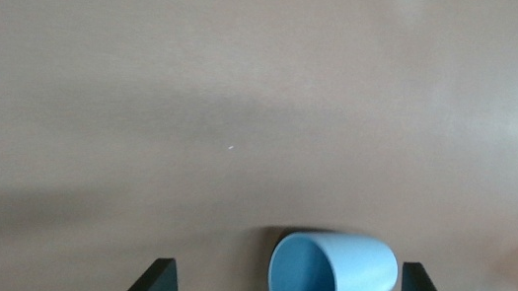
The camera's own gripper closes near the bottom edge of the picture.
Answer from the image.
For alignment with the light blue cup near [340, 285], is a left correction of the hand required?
No

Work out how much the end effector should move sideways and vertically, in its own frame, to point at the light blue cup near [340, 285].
Right 0.030 m; down 0.057 m

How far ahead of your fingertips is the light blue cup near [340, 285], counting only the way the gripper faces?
About 0.116 m

